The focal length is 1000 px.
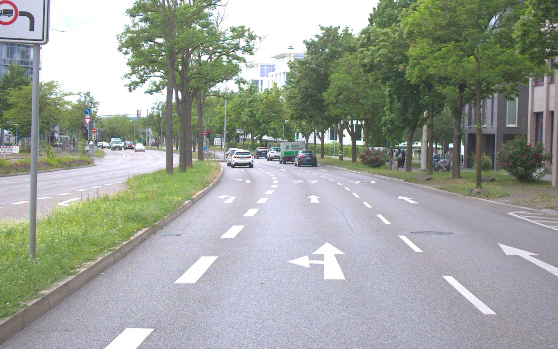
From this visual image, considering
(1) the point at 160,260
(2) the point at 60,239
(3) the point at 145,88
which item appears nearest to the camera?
(2) the point at 60,239

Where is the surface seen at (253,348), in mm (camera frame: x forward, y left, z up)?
(7902, 188, -1397)

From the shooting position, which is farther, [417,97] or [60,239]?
[417,97]

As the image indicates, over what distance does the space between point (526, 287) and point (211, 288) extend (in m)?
3.64

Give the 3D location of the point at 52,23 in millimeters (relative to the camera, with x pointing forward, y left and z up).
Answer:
(11468, 2591, 1681)

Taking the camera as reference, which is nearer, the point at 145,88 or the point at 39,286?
the point at 39,286

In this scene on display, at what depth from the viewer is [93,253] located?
13040 millimetres

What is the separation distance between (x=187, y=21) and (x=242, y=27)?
54.4ft

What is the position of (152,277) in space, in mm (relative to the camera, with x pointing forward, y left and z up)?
(12371, 1544, -1315)

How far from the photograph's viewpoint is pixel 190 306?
33.2 feet

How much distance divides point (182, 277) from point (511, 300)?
411cm

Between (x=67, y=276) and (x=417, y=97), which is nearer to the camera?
(x=67, y=276)

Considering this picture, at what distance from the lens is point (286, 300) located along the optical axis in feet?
34.2

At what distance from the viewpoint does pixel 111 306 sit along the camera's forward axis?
1002 centimetres

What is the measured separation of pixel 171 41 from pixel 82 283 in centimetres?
4450

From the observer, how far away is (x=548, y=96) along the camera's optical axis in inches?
2315

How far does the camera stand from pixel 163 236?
716 inches

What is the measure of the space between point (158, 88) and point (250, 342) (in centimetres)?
5828

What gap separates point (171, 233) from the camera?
62.2 ft

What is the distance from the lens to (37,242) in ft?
43.2

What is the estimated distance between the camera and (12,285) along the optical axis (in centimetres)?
944

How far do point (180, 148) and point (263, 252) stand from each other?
30.1m

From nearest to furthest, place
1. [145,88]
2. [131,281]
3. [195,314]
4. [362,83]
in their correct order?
1. [195,314]
2. [131,281]
3. [145,88]
4. [362,83]
